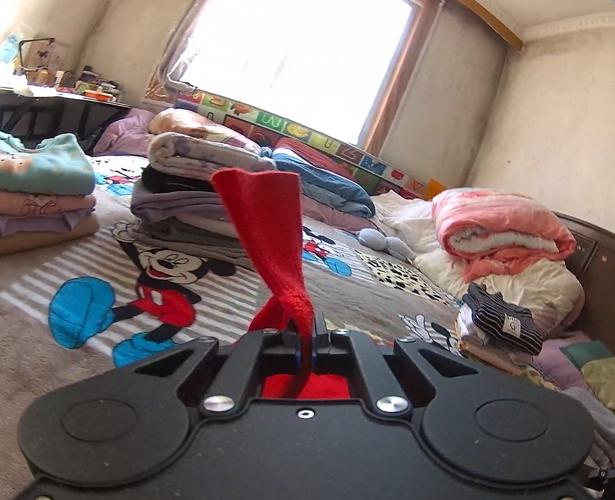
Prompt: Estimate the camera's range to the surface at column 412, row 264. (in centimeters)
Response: 116.6

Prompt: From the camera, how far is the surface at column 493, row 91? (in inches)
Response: 66.5

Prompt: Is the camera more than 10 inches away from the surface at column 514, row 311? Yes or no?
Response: Yes

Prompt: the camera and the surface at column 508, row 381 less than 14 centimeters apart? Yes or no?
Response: Yes

